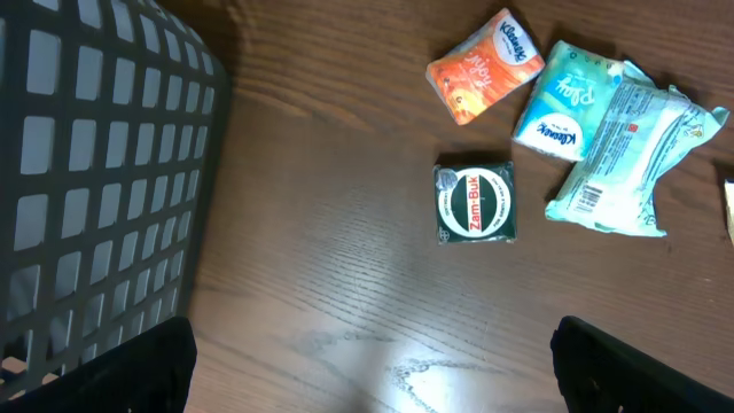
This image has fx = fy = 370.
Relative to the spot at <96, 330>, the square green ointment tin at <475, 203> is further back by 6.0 centimeters.
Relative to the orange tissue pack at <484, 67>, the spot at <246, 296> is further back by 10.1 centimeters.
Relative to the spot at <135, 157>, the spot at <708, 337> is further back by 7.9 centimeters.
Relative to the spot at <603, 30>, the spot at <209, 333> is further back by 10.0 centimeters.
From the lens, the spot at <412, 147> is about 32.1 centimeters away.
